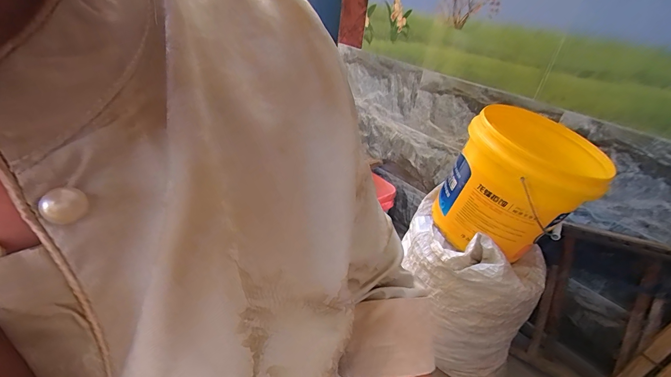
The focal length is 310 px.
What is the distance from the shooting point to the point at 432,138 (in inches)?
40.80

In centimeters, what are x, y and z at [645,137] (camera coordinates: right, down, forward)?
(66.6, -11.0, 67.6)

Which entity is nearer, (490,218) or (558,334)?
(490,218)

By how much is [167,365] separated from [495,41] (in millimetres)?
957

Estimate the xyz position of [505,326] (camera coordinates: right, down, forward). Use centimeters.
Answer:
(37.0, 30.1, 68.6)

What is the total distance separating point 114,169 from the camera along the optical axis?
110 mm

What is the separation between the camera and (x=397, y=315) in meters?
0.267

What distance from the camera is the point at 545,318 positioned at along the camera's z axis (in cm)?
90.4

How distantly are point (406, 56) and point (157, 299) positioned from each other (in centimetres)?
105.7

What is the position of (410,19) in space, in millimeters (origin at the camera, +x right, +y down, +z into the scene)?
(232, -523, 970)

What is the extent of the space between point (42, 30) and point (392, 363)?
28.1 cm

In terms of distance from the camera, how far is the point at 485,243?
0.639 m

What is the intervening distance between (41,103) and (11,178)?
2.4cm

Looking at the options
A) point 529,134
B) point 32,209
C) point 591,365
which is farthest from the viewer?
point 591,365

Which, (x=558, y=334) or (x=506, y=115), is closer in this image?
(x=506, y=115)

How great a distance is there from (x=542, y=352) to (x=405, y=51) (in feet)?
3.189

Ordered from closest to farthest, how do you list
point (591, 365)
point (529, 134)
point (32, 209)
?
point (32, 209) → point (529, 134) → point (591, 365)

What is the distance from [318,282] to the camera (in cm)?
16.8

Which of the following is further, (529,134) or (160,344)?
(529,134)

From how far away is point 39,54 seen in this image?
9.3 centimetres

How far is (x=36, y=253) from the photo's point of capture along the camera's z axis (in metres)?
0.099

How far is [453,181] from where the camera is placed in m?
0.696

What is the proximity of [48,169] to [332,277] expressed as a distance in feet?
0.409
